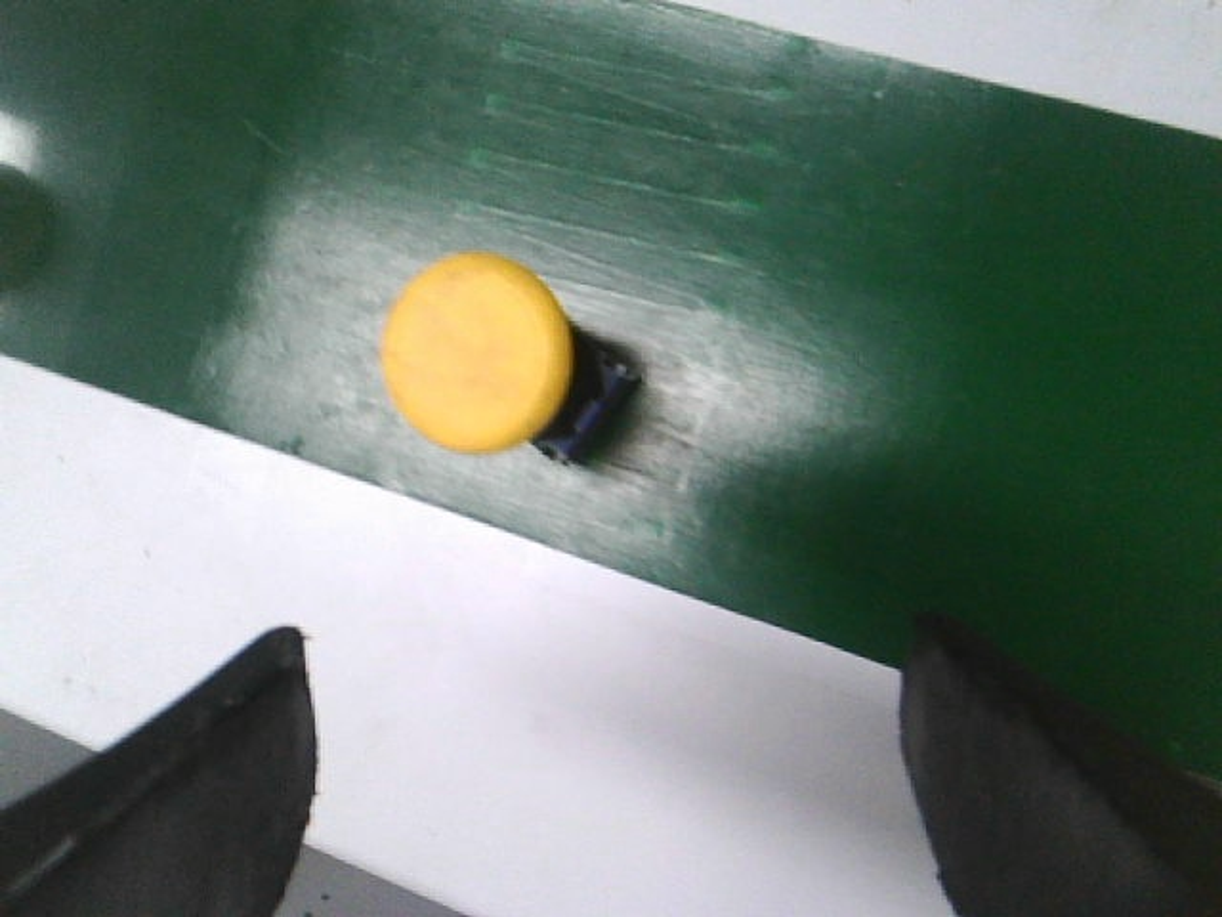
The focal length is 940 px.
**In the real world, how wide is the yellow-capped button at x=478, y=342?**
around 1.5 inches

